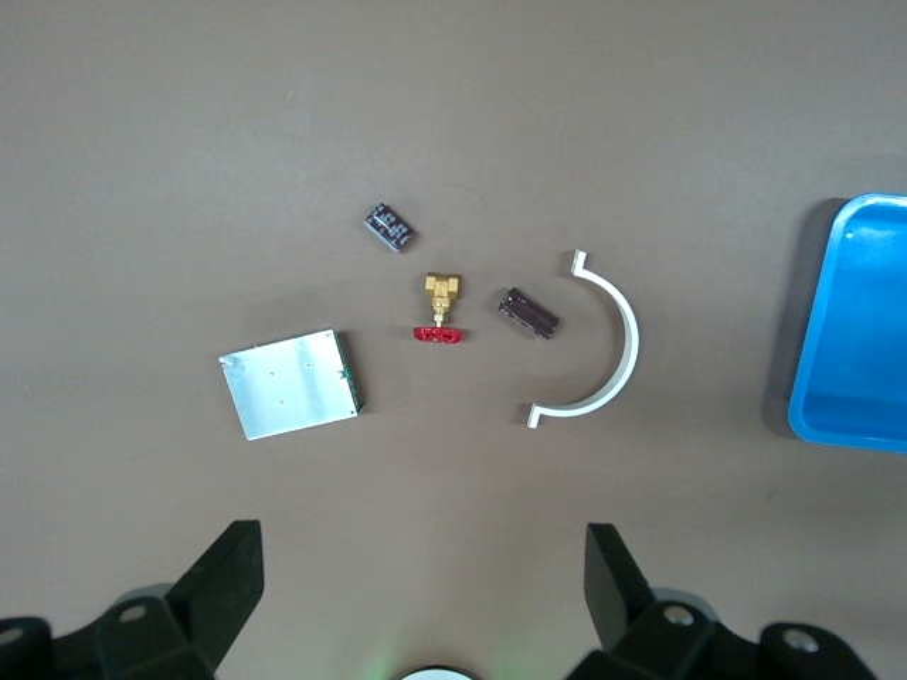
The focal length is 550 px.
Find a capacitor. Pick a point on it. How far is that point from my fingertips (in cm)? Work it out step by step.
Where the fingertips would meet: pixel (423, 553), depth ≈ 16.4 cm
Capacitor: pixel (529, 313), depth ≈ 58.1 cm
Forward = object depth - fingertip depth = 58.1 - 16.4 = 41.7 cm
Right of the fingertips ≈ 8.6 cm
Down from the fingertips ≈ -9.6 cm
Straight-line distance = √(forward² + right² + down²) = √(41.7² + 8.6² + (-9.6)²) = 43.6 cm
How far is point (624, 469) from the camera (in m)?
0.64
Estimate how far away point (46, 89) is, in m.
0.58
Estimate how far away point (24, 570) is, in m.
0.69
